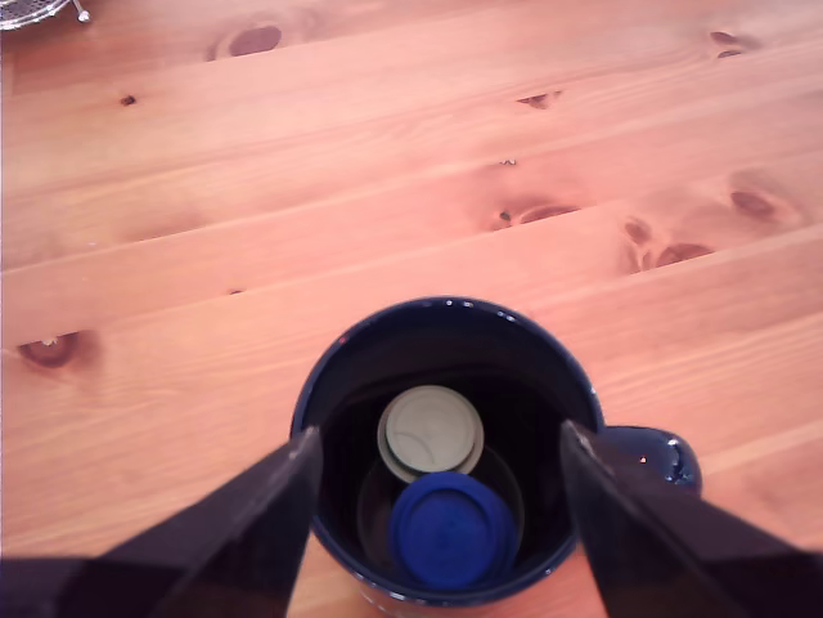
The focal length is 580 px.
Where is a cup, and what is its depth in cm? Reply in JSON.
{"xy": [470, 346], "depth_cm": 18.6}
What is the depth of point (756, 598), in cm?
6.1
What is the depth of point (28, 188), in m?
0.328
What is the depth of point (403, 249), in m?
0.304
